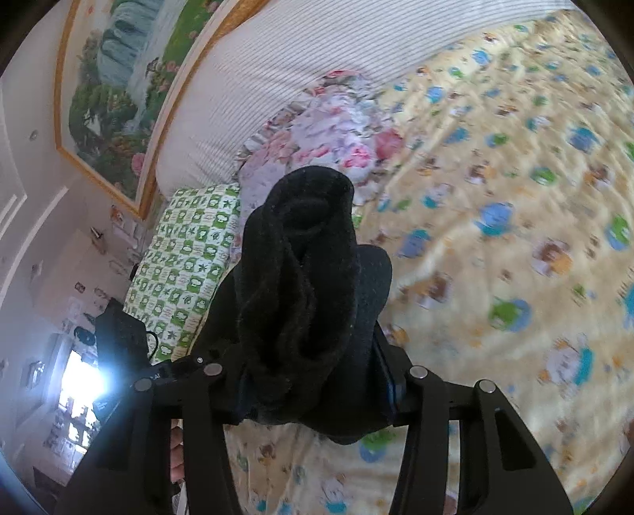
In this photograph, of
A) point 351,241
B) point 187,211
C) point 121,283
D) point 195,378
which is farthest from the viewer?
point 121,283

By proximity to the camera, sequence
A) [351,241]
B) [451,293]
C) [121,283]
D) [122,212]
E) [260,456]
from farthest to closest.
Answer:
[121,283] → [122,212] → [260,456] → [451,293] → [351,241]

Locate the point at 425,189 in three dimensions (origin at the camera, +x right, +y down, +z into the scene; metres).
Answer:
(0.116, -0.076, 0.229)

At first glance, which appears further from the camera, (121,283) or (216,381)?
(121,283)

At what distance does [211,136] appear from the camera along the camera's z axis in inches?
22.10

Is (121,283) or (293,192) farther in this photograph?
(121,283)

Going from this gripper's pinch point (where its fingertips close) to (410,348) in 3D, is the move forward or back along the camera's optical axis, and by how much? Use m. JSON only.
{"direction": "forward", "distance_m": 0.022}

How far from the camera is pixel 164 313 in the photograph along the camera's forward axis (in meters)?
0.518

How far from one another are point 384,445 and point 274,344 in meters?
0.109

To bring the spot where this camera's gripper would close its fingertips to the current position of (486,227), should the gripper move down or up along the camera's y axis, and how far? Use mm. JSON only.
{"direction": "up", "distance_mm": 62}

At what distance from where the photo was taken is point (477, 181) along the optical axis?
0.175 meters

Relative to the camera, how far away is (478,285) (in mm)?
134

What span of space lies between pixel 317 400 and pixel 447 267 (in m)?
0.132

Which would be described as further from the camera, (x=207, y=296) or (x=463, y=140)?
(x=207, y=296)

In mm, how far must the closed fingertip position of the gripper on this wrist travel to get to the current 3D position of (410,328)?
75

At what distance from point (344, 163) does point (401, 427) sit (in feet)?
1.139

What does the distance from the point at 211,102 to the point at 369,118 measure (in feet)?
1.334

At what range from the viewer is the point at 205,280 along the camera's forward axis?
566 millimetres

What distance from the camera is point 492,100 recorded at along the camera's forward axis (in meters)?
0.192

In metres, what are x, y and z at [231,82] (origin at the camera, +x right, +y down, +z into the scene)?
(-0.195, -0.417, 0.432)

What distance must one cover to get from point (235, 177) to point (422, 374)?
28.50 inches

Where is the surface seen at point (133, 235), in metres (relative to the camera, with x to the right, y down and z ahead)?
(-1.535, -0.223, 1.639)

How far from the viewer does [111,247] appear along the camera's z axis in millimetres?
2080

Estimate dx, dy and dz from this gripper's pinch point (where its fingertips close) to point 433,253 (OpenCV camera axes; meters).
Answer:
(0.093, -0.043, 0.049)

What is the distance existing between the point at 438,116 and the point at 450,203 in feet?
0.555

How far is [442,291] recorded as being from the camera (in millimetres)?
157

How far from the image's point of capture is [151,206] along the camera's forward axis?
4.223 feet
